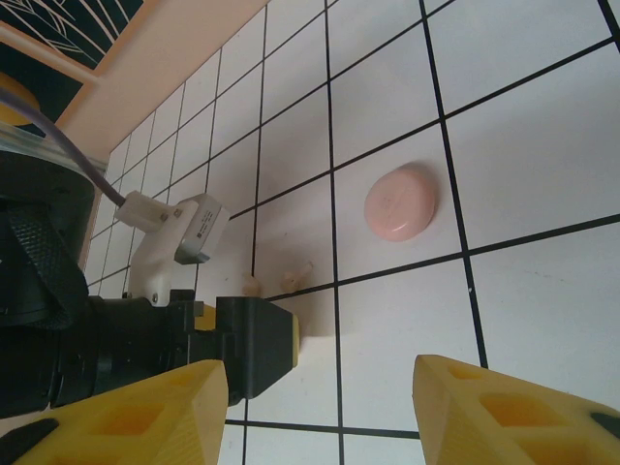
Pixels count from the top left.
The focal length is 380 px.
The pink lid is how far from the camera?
around 24.7 cm

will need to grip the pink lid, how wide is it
around 4.9 cm

